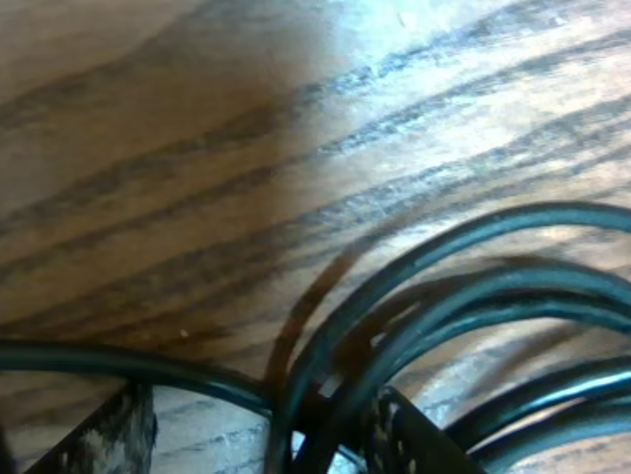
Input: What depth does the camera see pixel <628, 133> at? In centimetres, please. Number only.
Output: 9
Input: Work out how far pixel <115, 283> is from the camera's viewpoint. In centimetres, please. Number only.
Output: 9
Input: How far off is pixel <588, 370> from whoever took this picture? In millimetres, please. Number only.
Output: 100
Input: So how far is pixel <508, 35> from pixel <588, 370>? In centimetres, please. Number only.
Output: 6
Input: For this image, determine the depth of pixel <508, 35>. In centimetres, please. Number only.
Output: 9
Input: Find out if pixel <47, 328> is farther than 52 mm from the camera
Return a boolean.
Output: true
